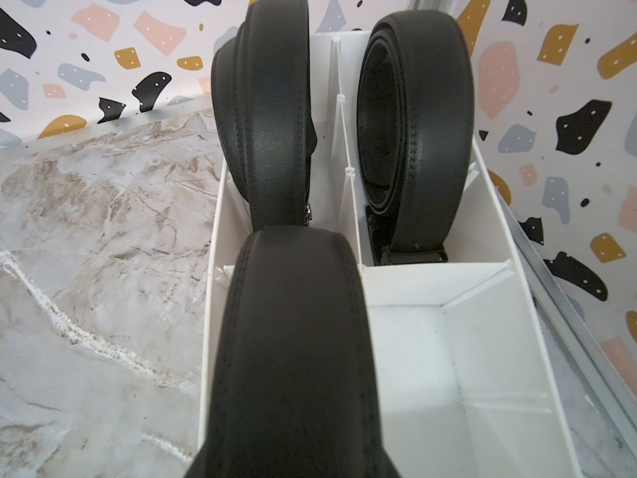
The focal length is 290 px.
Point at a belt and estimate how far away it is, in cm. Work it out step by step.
Position in the image: (262, 63)
Edge pixels: (215, 117), (310, 110)
Size in the image = sqrt((310 - 215)^2 + (117 - 110)^2) = 95 px
Real size: about 5.5 cm
Distance = focal length * real size / size in the image = 290 * 5.5 / 95 = 16.8 cm
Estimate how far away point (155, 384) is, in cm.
21.0
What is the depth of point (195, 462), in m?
0.065
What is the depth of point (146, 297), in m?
0.236
